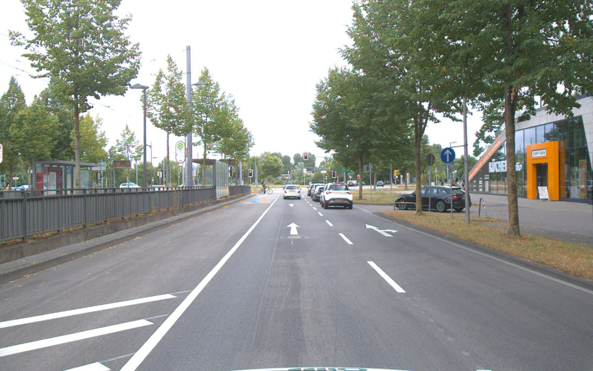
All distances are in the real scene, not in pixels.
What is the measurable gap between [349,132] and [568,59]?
102ft

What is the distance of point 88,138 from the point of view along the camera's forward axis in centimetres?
4184

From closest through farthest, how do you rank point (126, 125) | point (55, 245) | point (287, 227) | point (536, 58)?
point (55, 245) → point (536, 58) → point (287, 227) → point (126, 125)

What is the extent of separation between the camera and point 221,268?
29.8 ft

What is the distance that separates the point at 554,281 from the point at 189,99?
23.3 m

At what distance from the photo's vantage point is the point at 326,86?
43.1 metres

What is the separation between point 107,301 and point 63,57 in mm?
7912

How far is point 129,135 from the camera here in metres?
52.7

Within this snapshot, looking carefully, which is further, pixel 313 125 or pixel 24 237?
pixel 313 125

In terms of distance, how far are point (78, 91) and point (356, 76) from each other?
41.3ft

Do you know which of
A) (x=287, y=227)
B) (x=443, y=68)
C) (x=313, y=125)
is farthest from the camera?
(x=313, y=125)

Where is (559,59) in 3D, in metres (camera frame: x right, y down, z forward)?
(6.30, -2.86, 12.18)

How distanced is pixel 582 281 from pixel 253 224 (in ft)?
42.8

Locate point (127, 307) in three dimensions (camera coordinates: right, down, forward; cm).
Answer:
(-216, 148, 619)

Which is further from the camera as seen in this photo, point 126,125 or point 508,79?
point 126,125

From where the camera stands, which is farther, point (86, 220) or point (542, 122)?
point (542, 122)

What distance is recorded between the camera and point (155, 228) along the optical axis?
637 inches

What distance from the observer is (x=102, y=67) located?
1329 centimetres

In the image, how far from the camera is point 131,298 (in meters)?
6.70

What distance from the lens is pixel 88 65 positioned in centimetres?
1229

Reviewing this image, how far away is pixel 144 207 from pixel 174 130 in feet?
25.0

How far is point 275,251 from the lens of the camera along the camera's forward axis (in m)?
11.5

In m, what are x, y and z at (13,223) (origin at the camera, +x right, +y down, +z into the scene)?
(-5.30, 0.71, 9.18)
